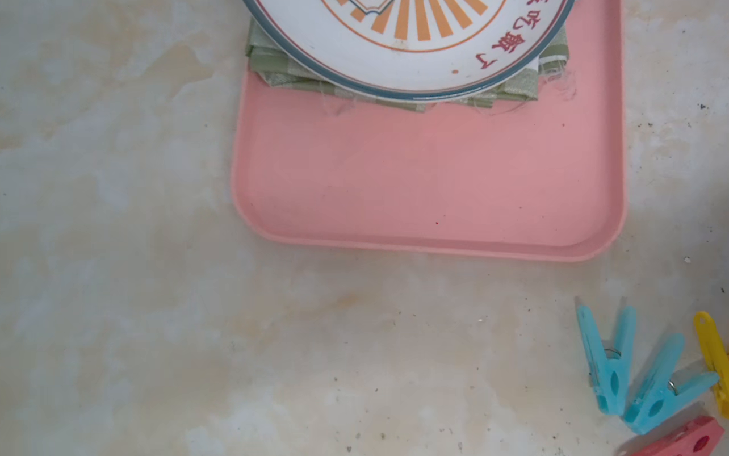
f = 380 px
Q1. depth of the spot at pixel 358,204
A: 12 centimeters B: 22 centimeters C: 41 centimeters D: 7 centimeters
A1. B

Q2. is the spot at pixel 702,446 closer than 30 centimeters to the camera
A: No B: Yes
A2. B

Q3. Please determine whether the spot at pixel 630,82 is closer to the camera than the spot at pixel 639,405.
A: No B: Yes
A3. A

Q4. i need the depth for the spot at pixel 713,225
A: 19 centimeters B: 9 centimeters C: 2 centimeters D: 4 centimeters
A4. A

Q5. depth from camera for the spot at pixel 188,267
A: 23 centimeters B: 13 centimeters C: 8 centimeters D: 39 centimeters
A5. A

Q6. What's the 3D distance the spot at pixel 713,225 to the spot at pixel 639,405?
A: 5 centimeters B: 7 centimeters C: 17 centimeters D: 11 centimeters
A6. D

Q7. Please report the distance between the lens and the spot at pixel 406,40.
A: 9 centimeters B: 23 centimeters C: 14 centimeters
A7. B

